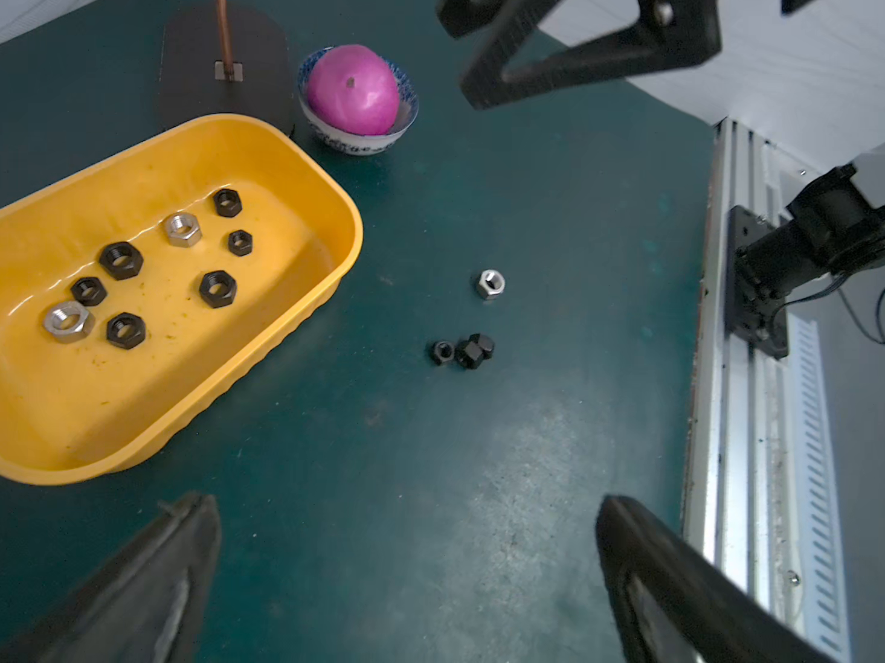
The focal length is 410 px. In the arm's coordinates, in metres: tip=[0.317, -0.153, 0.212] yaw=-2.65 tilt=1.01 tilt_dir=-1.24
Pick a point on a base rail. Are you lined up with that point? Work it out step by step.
Base rail: pixel (738, 441)
Spot straight below the gripper: (334, 533)
Error right in the image ≈ 0.367 m
Error up in the image ≈ 0.069 m
Image right, in the arm's axes = (cos(yaw), sin(yaw)) = (cos(-2.65), sin(-2.65)) = (-0.882, -0.472)
Image up, in the arm's axes = (-sin(yaw), cos(yaw)) = (0.472, -0.882)
Move = error right × image right + error up × image up = 0.367 × (-0.882, -0.472) + 0.069 × (0.472, -0.882) = (-0.291, -0.234) m
Target = tip + move = (0.317, -0.153) + (-0.291, -0.234) = (0.026, -0.387) m
Length of the move = √((-0.291)² + (-0.234)²) = 0.373 m
Lined up (within 0.02 m)? 0.373 ≥ 0.02, so no
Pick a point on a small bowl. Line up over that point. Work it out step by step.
Small bowl: pixel (359, 142)
Spot straight below the gripper: (334, 533)
Error right in the image ≈ -0.005 m, ignoring height (the point only appears right of the landing spot because of the viewpoint)
Error up in the image ≈ 0.284 m
Image right, in the arm's axes = (cos(yaw), sin(yaw)) = (cos(-2.65), sin(-2.65)) = (-0.882, -0.472)
Image up, in the arm's axes = (-sin(yaw), cos(yaw)) = (0.472, -0.882)
Move = error right × image right + error up × image up = -0.005 × (-0.882, -0.472) + 0.284 × (0.472, -0.882) = (0.138, -0.248) m
Target = tip + move = (0.317, -0.153) + (0.138, -0.248) = (0.455, -0.401) m
Length of the move = √(0.138² + (-0.248)²) = 0.284 m
Already lined up (within 0.02 m)? 0.284 ≥ 0.02, so no
